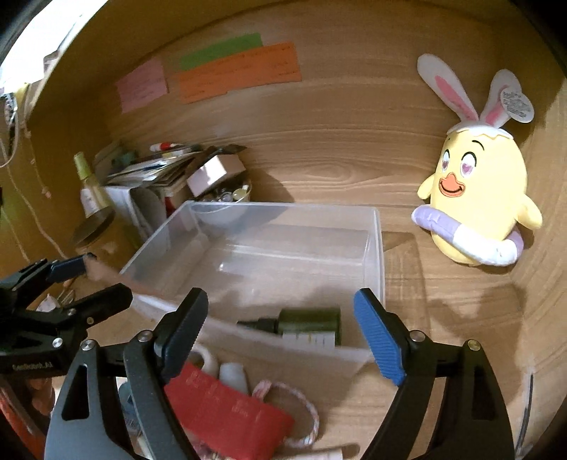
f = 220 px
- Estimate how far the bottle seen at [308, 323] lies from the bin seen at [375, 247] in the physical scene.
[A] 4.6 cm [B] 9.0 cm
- [B] 9.0 cm
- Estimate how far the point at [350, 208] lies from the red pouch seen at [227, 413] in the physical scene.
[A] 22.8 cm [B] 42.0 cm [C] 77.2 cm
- [A] 22.8 cm
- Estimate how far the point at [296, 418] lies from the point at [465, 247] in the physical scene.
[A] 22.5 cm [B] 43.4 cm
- [A] 22.5 cm
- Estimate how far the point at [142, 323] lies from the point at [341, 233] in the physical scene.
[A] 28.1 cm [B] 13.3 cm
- [A] 28.1 cm
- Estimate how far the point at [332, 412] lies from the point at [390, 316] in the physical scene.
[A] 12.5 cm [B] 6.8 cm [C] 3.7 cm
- [A] 12.5 cm
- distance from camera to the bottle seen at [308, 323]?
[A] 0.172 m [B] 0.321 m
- [A] 0.172 m
